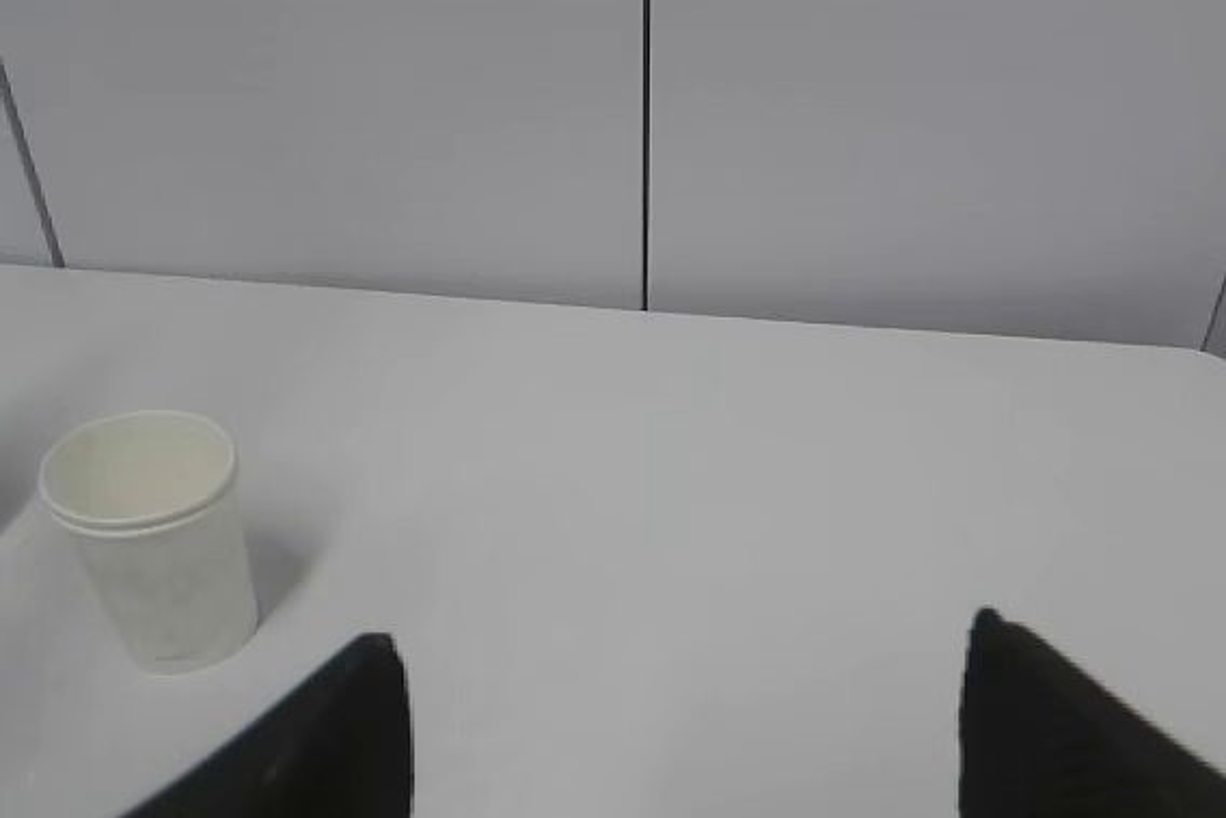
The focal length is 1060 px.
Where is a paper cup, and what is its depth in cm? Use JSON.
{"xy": [137, 486], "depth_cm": 44.6}
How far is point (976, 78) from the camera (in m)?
0.645
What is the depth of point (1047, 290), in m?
0.728
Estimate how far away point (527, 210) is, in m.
0.706
